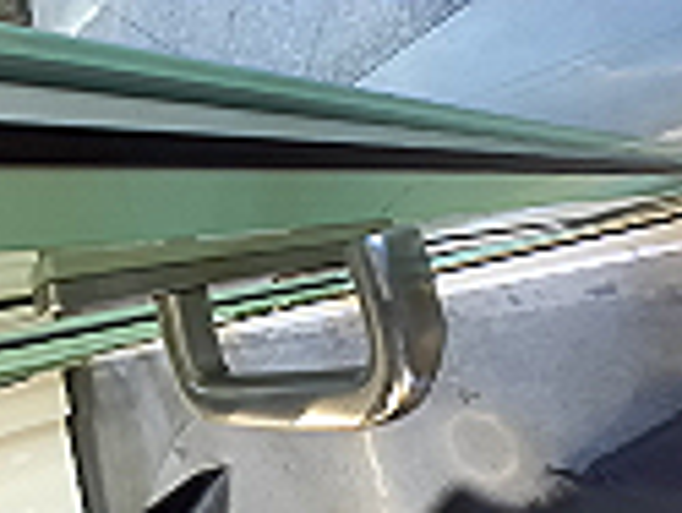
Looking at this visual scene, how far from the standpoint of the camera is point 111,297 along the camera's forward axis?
0.607 feet

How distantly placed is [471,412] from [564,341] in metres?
0.352

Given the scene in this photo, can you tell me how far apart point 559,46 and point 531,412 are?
34.08 inches

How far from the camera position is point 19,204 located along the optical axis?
122mm

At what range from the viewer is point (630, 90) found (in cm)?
103.0

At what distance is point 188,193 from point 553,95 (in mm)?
1168

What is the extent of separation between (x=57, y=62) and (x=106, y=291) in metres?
0.084

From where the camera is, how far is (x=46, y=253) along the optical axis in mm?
139

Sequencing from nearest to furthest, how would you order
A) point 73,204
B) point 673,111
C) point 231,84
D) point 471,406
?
1. point 73,204
2. point 231,84
3. point 673,111
4. point 471,406

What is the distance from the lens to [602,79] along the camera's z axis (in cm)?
106.2

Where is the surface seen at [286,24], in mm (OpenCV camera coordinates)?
(-180, -765, 1613)

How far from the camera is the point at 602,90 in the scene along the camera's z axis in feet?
3.499

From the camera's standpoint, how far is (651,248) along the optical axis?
3.332 feet

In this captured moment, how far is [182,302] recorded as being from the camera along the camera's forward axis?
8.34 inches

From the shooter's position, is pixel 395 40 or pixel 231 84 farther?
pixel 395 40

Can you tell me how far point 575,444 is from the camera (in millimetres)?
1164

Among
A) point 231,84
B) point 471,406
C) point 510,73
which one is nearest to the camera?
point 231,84

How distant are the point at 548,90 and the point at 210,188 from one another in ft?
3.826

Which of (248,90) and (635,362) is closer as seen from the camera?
(248,90)

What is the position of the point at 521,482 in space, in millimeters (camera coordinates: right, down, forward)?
(459, 581, 1280)

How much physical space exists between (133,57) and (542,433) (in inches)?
51.36

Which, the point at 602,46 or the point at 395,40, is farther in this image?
the point at 395,40

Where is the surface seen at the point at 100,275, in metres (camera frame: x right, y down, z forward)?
(-0.091, 0.007, 0.183)
